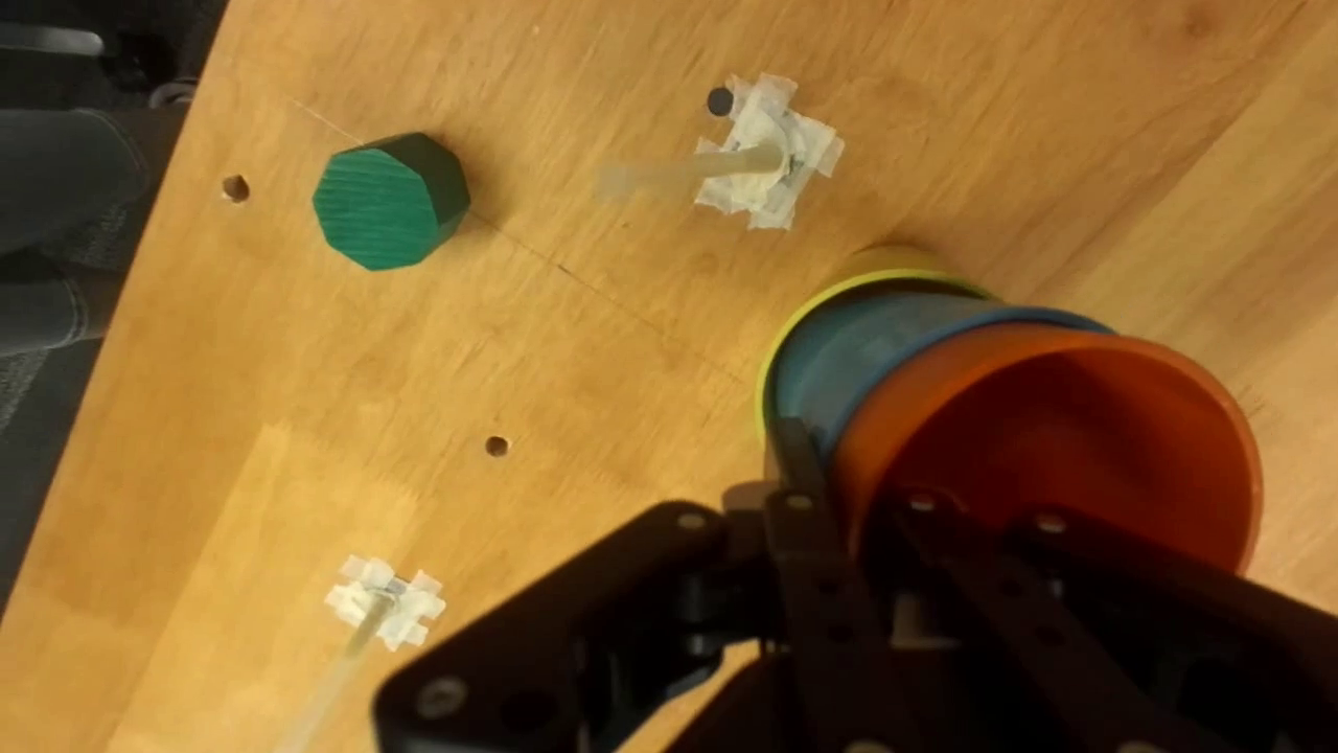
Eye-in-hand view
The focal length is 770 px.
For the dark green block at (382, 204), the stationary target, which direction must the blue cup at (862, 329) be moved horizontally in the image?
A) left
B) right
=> A)
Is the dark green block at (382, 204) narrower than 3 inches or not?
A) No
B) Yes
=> B)
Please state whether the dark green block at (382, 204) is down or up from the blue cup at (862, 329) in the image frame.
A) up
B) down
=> A)
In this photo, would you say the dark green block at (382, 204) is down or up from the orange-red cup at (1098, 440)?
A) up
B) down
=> A)
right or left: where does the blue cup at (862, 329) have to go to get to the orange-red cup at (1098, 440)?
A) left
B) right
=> B)
